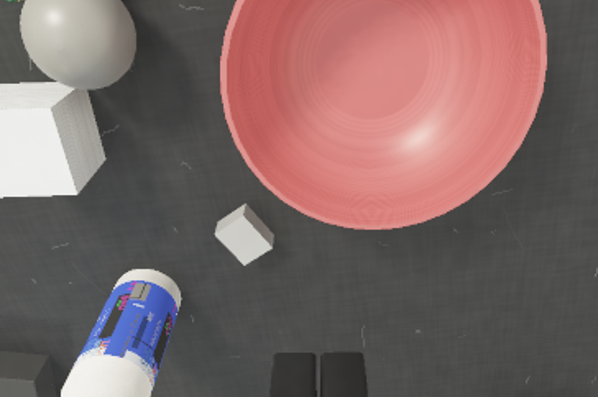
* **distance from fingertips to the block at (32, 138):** 247 mm
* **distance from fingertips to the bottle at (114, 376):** 230 mm
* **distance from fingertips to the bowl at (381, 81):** 243 mm
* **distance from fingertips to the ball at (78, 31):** 226 mm
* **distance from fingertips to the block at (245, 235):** 251 mm
